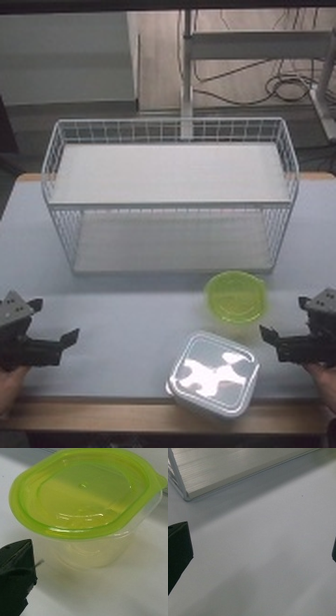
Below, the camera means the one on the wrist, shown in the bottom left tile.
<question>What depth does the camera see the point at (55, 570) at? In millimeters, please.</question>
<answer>approx. 180 mm</answer>
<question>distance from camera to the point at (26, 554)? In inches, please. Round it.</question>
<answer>approx. 3 in</answer>
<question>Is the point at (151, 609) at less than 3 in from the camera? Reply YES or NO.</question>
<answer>NO</answer>
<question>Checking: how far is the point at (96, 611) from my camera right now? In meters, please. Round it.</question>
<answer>approx. 0.15 m</answer>
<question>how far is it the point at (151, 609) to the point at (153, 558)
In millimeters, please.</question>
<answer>approx. 44 mm</answer>
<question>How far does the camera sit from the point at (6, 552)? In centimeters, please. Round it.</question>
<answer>approx. 8 cm</answer>
